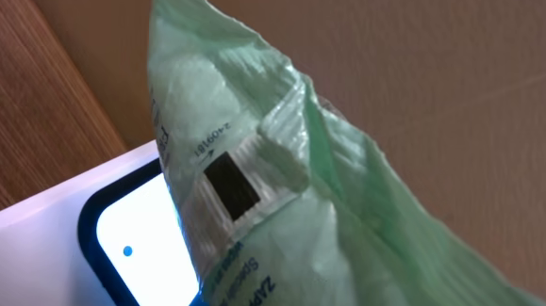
The camera is separated from the spot at pixel (523, 216) by 21.8 cm.
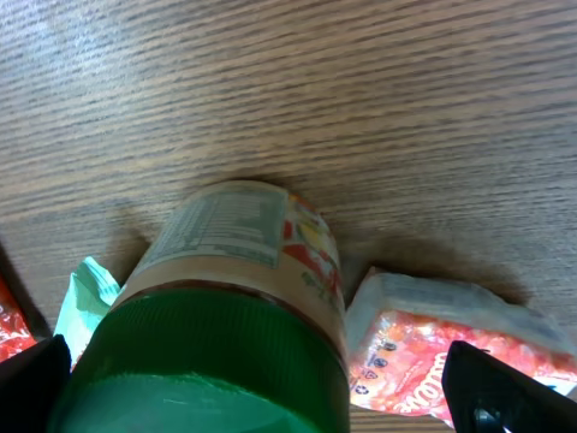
The camera is separated from the spot at pixel (470, 401) by 8.7 cm.
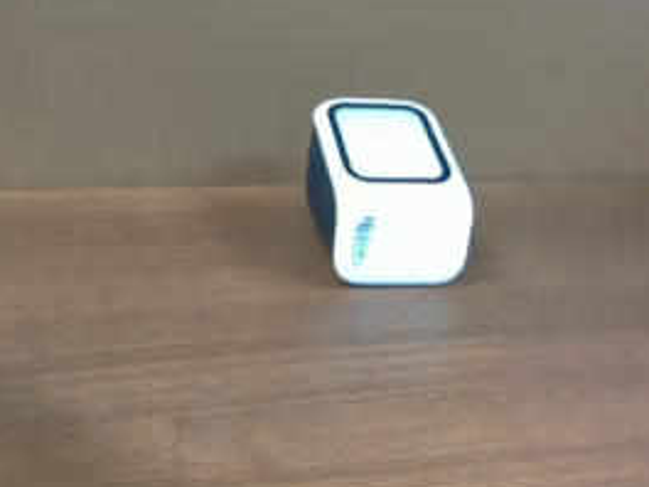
The camera is separated from the spot at pixel (291, 436) by 38.0 cm.
